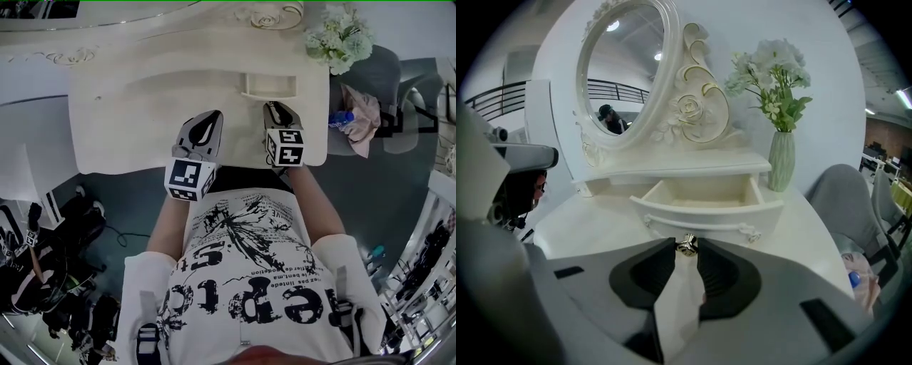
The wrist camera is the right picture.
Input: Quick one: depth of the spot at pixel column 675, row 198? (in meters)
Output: roughly 0.217 m
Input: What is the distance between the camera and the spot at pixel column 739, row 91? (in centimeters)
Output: roughly 12.4 cm
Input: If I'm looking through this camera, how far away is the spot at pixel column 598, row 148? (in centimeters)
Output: roughly 38.1 cm
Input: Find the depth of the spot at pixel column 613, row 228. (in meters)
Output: roughly 0.204 m
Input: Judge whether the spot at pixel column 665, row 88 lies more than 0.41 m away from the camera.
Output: nope
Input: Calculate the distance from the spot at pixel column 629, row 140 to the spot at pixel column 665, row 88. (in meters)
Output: roughly 0.188 m
